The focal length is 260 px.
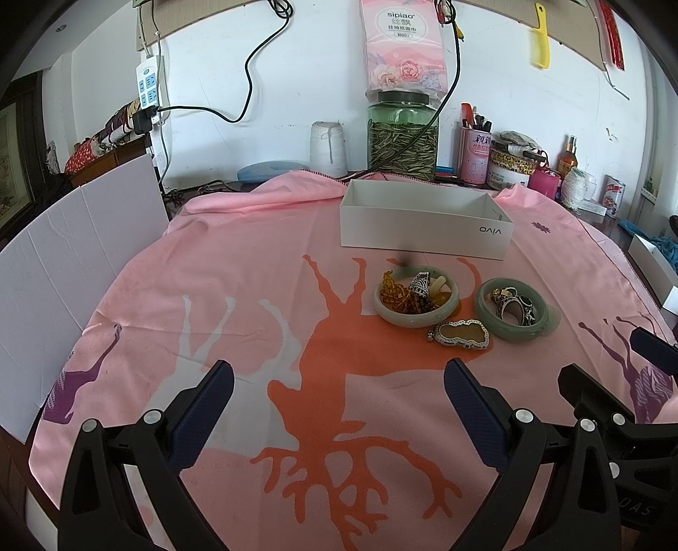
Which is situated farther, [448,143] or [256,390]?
[448,143]

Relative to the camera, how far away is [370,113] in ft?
1.146

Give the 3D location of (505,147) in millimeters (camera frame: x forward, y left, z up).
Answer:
(395, -339, 288)

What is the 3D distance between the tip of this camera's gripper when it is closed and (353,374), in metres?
0.034

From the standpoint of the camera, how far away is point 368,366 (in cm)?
16.1

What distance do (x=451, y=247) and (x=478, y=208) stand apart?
0.348ft

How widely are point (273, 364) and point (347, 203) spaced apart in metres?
0.190

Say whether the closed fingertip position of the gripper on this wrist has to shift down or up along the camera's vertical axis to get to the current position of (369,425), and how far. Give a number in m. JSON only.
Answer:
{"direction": "down", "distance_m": 0.041}

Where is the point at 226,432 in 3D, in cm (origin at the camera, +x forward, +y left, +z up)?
(12.6, 6.6, -8.4)

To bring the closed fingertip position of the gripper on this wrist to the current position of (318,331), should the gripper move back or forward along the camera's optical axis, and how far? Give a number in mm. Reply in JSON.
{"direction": "forward", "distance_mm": 56}

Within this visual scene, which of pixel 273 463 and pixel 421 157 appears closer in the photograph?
pixel 273 463

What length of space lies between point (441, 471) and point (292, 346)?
0.125m

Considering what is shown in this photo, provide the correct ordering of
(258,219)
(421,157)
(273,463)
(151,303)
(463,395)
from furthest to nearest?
1. (421,157)
2. (258,219)
3. (151,303)
4. (273,463)
5. (463,395)

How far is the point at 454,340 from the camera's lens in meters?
0.166

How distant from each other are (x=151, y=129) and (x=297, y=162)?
387mm

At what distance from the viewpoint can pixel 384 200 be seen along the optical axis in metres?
0.312

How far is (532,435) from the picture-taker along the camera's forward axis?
0.170ft

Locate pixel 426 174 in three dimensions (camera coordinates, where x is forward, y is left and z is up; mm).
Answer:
(389, -145, 190)

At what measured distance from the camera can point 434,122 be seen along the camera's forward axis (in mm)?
342

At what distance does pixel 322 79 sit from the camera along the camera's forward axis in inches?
15.56

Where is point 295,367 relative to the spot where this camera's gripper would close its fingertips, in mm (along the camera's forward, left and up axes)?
(32, 28, -17)

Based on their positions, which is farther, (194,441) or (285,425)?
(285,425)

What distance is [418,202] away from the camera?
30.6 cm

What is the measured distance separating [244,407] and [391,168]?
0.390 metres

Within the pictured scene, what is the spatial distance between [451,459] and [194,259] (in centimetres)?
30.9

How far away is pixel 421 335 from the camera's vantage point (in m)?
0.178

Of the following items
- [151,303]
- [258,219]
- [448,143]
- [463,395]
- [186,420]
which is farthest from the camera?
[448,143]
